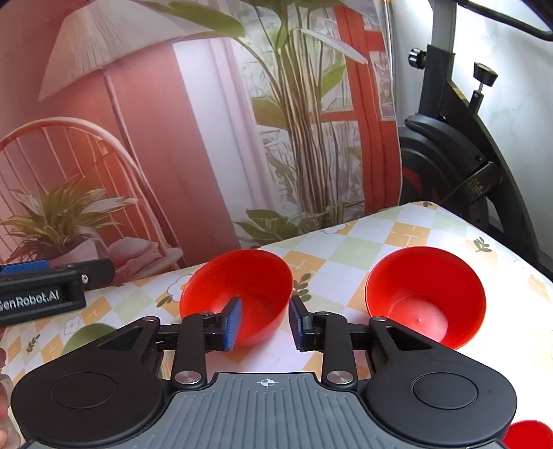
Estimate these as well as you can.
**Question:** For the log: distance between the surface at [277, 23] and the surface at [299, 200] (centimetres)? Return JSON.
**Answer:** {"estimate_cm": 34.8}

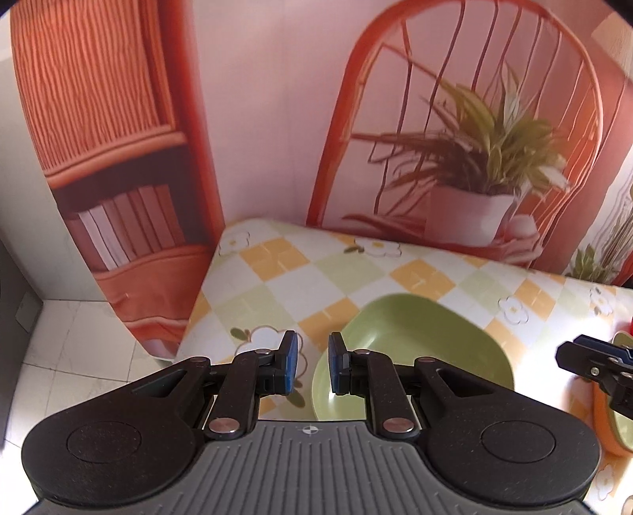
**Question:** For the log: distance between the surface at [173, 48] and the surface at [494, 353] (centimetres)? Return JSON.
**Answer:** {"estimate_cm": 39.7}

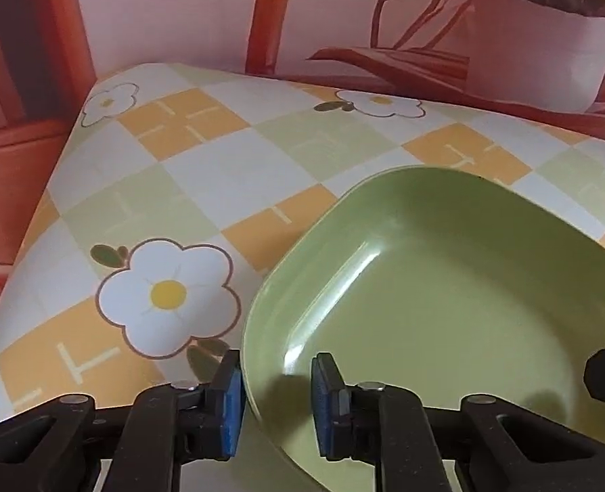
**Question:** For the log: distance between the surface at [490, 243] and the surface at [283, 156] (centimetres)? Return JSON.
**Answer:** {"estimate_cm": 11.6}

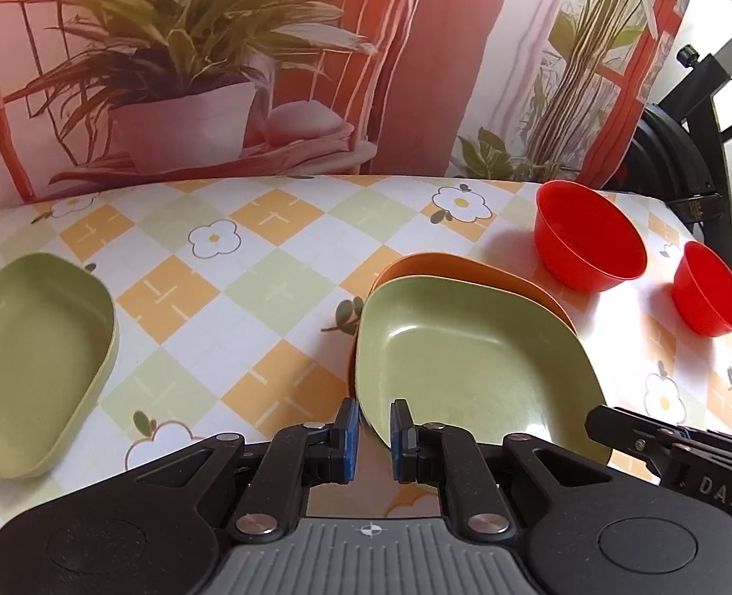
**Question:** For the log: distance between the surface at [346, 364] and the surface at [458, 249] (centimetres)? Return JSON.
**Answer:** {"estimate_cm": 14.5}

